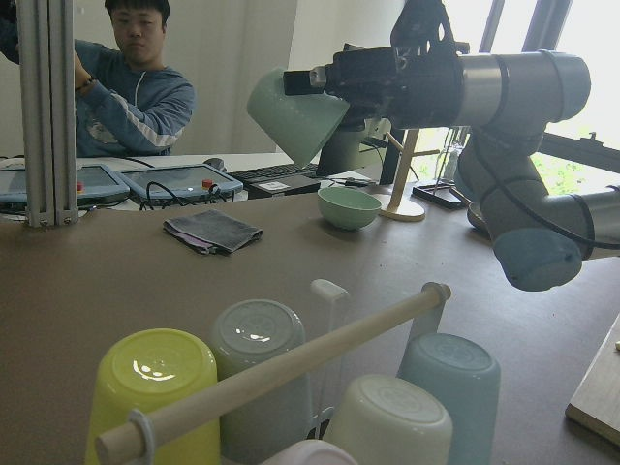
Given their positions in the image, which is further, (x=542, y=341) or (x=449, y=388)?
(x=542, y=341)

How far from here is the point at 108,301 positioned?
53.7cm

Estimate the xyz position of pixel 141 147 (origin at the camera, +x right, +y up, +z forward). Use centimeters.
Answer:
(-54.9, 28.5, 146.9)

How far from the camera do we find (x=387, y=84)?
0.41 metres

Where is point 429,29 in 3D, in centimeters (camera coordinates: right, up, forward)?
(10.9, 18.9, 41.4)

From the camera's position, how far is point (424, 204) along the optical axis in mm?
1187

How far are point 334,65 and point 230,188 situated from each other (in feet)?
2.90

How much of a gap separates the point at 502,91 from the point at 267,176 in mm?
1065

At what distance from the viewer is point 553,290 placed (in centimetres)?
80.4

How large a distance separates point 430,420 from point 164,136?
4.804ft

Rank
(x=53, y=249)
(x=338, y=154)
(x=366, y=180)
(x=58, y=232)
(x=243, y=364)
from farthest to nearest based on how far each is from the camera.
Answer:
(x=366, y=180) > (x=338, y=154) > (x=58, y=232) > (x=53, y=249) > (x=243, y=364)

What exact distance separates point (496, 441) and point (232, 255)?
1.446 ft

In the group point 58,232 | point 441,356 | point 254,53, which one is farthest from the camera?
point 254,53

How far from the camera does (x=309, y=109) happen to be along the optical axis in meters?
0.43

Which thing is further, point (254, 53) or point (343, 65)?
point (254, 53)

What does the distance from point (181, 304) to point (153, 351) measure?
33.8 cm

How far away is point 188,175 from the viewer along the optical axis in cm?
130.3

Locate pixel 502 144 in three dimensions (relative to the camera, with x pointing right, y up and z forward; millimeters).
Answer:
(197, 93, 464)

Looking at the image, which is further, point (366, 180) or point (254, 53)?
point (254, 53)

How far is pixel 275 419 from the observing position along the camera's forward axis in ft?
0.88

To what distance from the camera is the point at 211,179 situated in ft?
4.25

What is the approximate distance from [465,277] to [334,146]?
1.700 feet

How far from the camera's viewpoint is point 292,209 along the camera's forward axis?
0.96 m
